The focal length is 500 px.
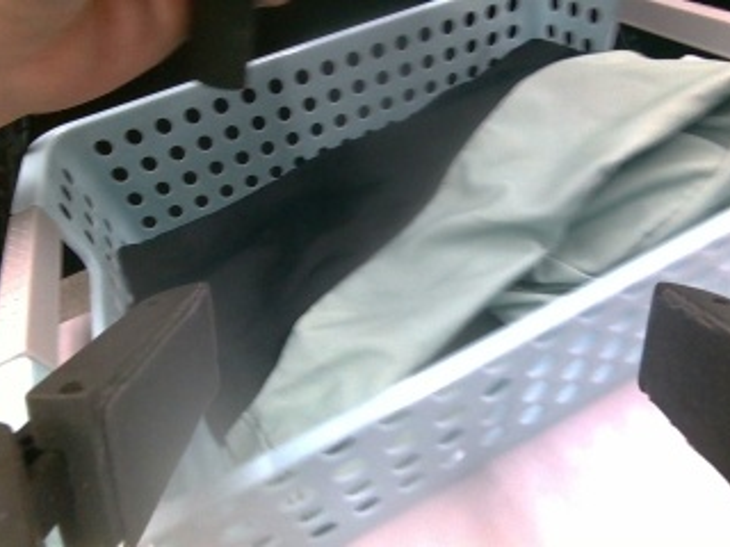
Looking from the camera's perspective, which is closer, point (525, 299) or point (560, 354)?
point (560, 354)

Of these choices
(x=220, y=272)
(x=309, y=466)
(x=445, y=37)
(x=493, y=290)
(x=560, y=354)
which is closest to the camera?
(x=309, y=466)

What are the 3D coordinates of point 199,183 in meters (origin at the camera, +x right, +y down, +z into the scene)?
(-0.093, -0.051, 0.284)

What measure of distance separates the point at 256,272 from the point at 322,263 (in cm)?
3.5

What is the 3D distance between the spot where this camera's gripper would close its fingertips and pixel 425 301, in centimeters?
7.2

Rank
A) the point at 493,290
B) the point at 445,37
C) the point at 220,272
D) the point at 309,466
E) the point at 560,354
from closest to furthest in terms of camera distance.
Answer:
the point at 309,466
the point at 560,354
the point at 493,290
the point at 220,272
the point at 445,37

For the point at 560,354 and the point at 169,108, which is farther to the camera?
the point at 169,108

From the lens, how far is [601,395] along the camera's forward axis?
184 mm

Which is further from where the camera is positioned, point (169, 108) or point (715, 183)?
point (169, 108)

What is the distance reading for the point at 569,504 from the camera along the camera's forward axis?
0.163 meters

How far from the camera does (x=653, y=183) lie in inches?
6.85

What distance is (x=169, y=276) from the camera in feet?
0.838

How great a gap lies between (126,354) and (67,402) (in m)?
0.011

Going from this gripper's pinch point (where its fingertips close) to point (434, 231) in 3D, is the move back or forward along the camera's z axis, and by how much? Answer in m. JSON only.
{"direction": "forward", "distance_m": 0.082}

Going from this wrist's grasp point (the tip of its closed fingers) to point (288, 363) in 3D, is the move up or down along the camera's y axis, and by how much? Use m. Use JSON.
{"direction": "down", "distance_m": 0.028}

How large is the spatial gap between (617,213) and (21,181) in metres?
0.240

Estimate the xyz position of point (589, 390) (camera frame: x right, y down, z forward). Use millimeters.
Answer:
(80, 42, 173)

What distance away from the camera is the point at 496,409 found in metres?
0.143

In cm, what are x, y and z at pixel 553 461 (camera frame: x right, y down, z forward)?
(6.7, 6.7, 17.3)

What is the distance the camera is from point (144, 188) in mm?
274

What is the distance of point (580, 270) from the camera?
18.2 centimetres

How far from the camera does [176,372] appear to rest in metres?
0.079

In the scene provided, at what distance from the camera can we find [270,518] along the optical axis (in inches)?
4.92

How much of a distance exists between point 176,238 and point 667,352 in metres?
0.244

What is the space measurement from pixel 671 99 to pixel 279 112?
196 millimetres

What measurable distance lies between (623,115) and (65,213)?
0.229 m

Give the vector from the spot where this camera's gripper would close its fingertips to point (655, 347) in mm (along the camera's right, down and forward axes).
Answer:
(41, 8, -21)
